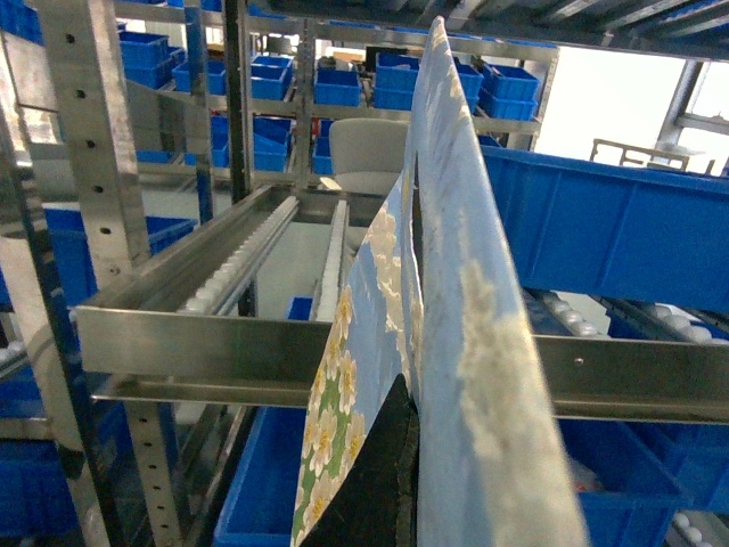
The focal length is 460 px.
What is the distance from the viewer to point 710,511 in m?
0.953

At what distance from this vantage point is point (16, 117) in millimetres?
438

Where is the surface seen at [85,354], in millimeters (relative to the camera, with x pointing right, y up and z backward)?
(-284, -73, -445)

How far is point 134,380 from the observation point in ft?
1.568

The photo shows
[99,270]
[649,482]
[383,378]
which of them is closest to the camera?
[383,378]

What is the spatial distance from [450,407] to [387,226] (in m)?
0.087

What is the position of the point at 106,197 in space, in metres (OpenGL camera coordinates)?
(-0.294, 0.093, -0.497)

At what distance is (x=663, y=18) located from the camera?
1019 millimetres

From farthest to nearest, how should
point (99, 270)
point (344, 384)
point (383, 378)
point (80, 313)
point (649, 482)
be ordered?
point (649, 482) > point (99, 270) > point (80, 313) > point (344, 384) > point (383, 378)

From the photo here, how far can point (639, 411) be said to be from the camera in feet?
1.690

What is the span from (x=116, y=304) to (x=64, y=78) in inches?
9.00

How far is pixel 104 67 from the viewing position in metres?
0.449

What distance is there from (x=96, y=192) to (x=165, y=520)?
567mm

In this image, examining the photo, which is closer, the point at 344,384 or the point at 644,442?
the point at 344,384

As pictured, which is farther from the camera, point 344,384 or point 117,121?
point 117,121

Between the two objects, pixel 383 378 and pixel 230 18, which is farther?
pixel 230 18

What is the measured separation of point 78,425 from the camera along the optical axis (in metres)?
0.606

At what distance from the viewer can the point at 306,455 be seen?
0.617ft

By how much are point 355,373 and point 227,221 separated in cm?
81.7

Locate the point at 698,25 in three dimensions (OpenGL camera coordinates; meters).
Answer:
(0.714, 0.562, -0.990)

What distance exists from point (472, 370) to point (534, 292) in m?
0.679

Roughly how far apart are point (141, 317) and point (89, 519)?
1.547 feet

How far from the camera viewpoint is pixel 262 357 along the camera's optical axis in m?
0.449
